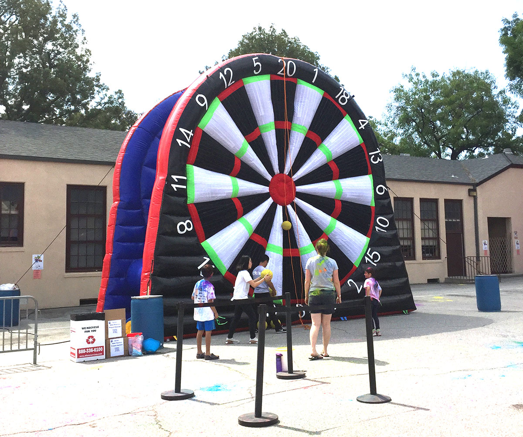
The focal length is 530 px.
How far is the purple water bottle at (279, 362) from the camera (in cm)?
639.5
